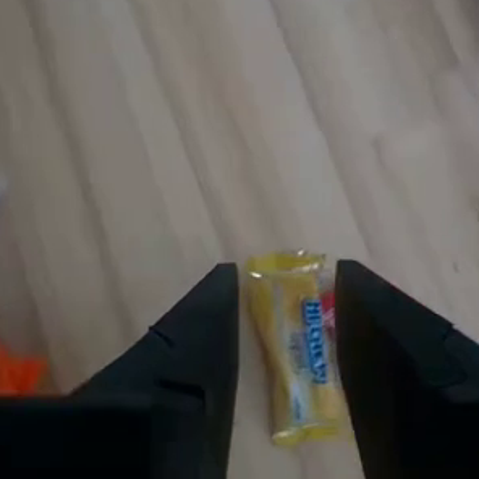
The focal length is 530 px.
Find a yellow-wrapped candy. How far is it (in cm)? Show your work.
Pixel: (285, 301)
Edge pixels: (282, 253), (307, 439)
Size in pixels = √((307 − 282)² + (439 − 253)²) = 188 px
Real size ≈ 6.1 cm
Depth = focal length × real size ÷ size in pixels = 530 × 6.1 ÷ 188 = 17.2 cm
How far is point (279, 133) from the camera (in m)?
0.197
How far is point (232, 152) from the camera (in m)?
0.187
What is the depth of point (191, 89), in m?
0.186
